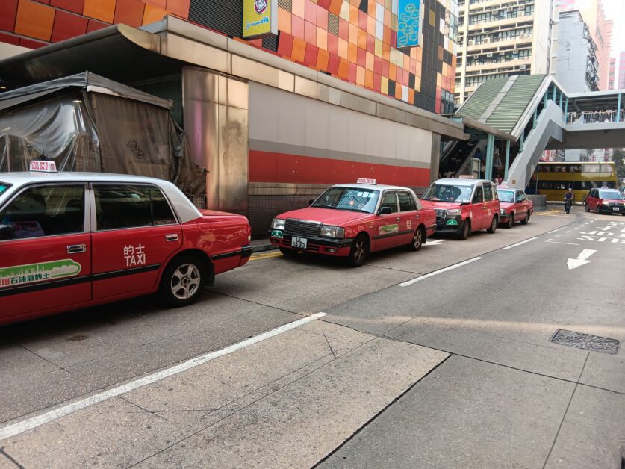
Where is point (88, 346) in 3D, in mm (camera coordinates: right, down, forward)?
(-2193, 1093, 4438)

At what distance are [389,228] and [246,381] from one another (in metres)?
6.46

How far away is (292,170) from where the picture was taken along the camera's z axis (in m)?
13.8

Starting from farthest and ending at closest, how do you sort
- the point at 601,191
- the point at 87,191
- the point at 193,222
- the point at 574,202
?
1. the point at 574,202
2. the point at 601,191
3. the point at 193,222
4. the point at 87,191

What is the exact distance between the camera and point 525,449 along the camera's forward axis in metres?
2.92

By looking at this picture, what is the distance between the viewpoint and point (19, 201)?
14.1 feet

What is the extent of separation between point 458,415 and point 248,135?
32.9ft

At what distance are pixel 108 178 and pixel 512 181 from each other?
105 ft

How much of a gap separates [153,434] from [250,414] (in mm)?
661

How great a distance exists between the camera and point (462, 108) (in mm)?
38781

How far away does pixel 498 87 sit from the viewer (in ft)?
131

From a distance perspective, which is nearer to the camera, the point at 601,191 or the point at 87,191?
the point at 87,191

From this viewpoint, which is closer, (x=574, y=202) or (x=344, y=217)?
(x=344, y=217)

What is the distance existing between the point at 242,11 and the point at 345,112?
6.37m

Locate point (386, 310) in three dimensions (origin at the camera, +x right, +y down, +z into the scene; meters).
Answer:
(0.98, 1.00, 6.00)

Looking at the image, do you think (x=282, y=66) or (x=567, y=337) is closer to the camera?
(x=567, y=337)

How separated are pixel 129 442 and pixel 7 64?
12544 mm

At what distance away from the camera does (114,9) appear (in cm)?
1395

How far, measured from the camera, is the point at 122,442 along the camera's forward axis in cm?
283

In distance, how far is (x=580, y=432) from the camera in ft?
10.3

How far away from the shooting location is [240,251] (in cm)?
650

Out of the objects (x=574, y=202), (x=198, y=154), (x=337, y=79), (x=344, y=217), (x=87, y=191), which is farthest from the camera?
(x=574, y=202)

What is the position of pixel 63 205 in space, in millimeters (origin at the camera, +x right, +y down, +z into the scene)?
(-2530, -293, 4613)
